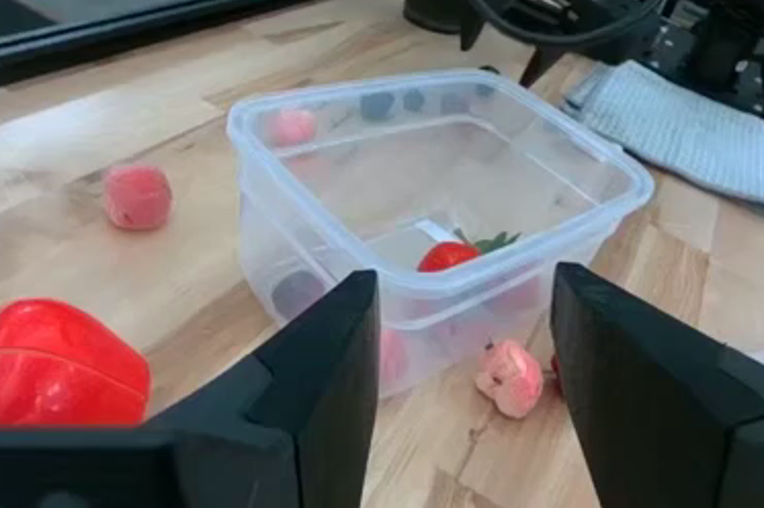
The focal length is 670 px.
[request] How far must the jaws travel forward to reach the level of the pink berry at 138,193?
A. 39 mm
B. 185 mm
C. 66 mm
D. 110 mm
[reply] B.
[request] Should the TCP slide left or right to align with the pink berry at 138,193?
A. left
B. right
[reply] A.
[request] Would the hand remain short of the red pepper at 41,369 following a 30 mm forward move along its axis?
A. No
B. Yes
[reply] B.
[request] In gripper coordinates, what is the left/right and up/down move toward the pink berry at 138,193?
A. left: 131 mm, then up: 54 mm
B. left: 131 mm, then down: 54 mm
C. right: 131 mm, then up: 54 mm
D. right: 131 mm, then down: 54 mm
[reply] B.
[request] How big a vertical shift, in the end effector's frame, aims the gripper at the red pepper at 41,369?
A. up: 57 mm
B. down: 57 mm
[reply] B.
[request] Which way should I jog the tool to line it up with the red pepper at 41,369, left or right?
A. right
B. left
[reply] B.
